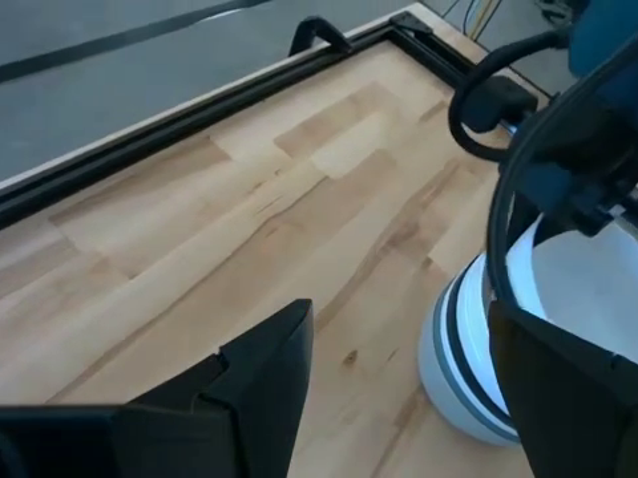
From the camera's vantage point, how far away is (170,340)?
349mm

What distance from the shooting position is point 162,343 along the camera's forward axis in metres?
0.35

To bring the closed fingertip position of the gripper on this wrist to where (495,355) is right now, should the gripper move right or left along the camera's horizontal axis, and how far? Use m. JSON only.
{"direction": "right", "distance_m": 0.020}

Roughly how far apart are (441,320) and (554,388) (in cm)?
28.3

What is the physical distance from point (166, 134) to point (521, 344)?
0.43 metres

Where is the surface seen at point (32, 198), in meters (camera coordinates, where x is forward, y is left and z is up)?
(0.373, 0.232, 0.033)

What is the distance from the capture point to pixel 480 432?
1.106ft

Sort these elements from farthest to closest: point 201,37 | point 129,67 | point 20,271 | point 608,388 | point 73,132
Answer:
point 201,37 → point 129,67 → point 73,132 → point 20,271 → point 608,388

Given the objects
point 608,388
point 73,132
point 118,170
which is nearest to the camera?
point 608,388

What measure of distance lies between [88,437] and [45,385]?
332 millimetres

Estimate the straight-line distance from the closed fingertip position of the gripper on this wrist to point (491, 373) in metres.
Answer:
0.23

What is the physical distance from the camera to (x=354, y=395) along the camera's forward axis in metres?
0.36

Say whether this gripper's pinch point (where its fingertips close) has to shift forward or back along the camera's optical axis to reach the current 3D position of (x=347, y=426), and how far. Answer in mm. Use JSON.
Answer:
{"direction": "forward", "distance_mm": 237}

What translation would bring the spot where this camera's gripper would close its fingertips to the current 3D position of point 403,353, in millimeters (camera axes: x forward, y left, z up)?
(286, -58, -87)

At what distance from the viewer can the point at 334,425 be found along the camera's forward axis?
0.34 metres

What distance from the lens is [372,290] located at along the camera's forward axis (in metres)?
0.42

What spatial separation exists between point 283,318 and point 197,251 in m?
0.32

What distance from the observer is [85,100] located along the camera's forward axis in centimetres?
154.8

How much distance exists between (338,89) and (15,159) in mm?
1201

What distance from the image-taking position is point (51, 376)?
0.32 metres

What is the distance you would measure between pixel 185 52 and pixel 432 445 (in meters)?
1.85

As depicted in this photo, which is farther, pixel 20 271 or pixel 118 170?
pixel 118 170

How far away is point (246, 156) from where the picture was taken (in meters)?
0.47

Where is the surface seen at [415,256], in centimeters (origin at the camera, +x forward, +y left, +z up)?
(46.2, -10.6, -2.0)

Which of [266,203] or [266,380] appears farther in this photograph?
[266,203]

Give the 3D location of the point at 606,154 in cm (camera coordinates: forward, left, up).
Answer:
(18.1, -13.0, 3.8)

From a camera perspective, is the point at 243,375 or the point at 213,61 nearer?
the point at 243,375
